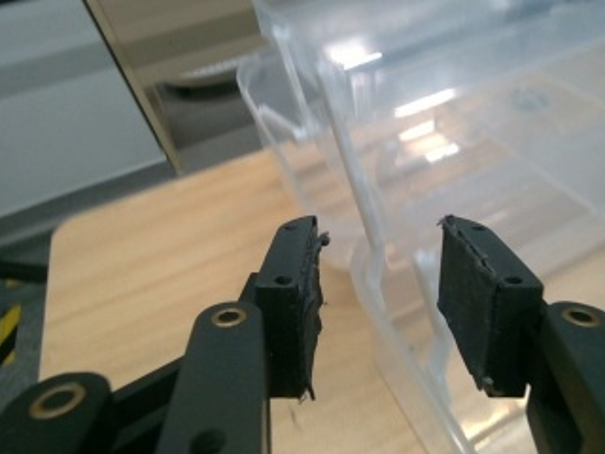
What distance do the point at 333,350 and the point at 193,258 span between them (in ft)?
0.538

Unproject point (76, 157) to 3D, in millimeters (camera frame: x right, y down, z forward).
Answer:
(-710, -218, 1362)

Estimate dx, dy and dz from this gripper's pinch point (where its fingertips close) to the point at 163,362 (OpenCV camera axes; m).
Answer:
(-0.124, 0.096, 0.209)

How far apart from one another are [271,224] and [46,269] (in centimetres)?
110.0

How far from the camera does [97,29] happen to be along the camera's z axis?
1163 mm

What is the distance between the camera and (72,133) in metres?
1.310

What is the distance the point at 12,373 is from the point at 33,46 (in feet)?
2.750

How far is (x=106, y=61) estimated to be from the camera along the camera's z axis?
121.7 centimetres

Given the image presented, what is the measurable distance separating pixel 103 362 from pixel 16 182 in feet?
4.167

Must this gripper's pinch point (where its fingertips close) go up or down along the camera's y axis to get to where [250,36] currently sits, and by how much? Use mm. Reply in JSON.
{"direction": "up", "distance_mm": 620}

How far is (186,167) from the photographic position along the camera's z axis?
5.038 feet

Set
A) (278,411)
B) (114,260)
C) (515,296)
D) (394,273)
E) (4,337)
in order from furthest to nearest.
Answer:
(4,337) → (114,260) → (394,273) → (278,411) → (515,296)

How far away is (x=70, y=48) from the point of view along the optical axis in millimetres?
1168

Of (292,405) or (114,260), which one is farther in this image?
(114,260)

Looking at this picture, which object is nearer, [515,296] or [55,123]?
[515,296]

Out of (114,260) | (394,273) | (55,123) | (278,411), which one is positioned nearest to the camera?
(278,411)

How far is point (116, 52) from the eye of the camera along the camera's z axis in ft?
4.028

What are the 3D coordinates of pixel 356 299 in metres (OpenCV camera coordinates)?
(0.044, 0.058, 0.327)

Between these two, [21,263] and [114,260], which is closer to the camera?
[114,260]

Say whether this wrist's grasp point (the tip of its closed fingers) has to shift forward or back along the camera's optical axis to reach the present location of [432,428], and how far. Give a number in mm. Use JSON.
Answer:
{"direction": "forward", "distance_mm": 140}

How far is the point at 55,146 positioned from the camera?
1.317 m

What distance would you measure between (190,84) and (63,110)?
0.670m

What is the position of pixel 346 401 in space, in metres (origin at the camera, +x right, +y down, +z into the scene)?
(0.030, 0.118, 0.275)

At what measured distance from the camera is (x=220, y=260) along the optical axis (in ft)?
1.257

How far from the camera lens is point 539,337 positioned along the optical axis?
6.8cm

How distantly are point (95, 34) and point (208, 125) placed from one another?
582 mm

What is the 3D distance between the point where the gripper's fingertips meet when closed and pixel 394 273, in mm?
230
